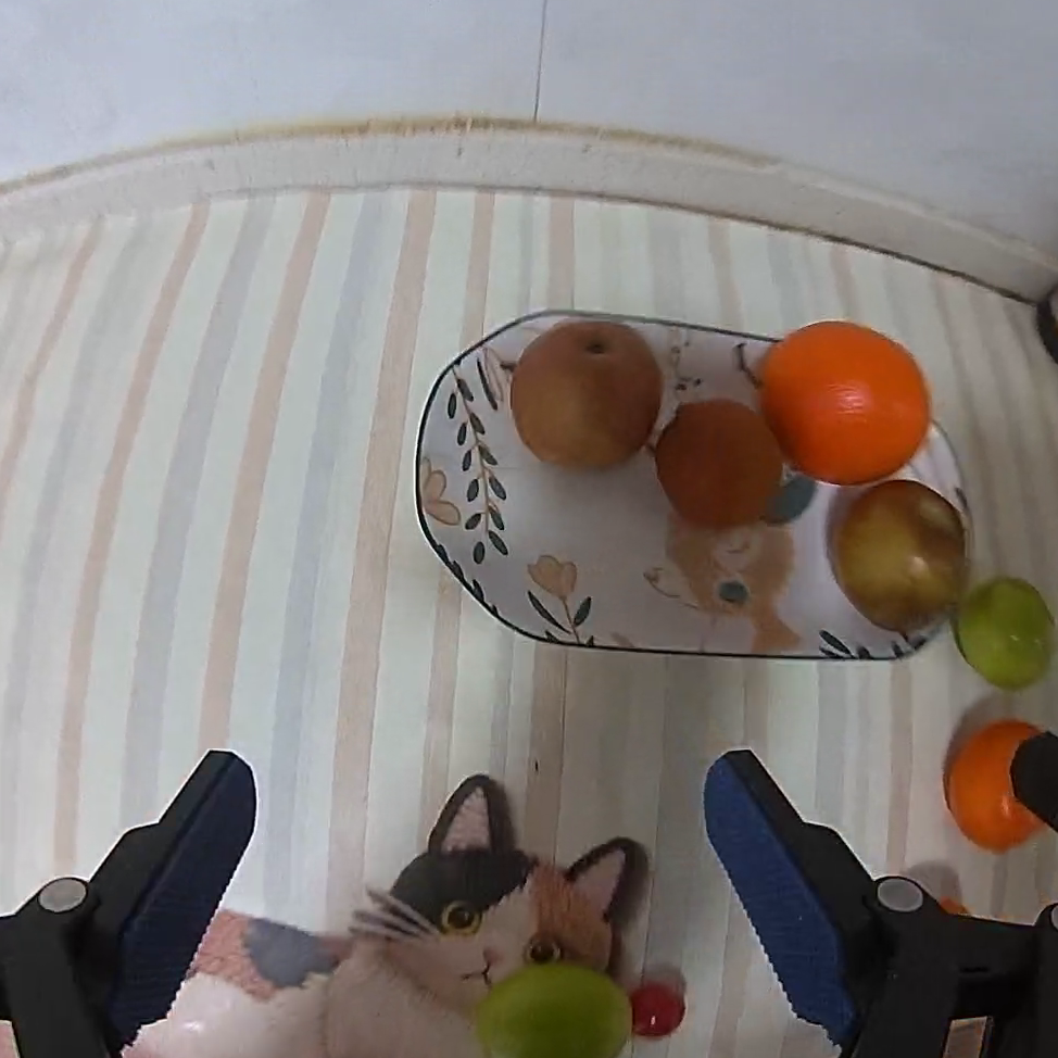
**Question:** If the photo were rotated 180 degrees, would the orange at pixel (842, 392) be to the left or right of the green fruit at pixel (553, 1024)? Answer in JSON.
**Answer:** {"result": "left"}

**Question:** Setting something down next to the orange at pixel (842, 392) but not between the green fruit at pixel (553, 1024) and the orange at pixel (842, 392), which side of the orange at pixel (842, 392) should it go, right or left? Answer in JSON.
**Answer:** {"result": "right"}

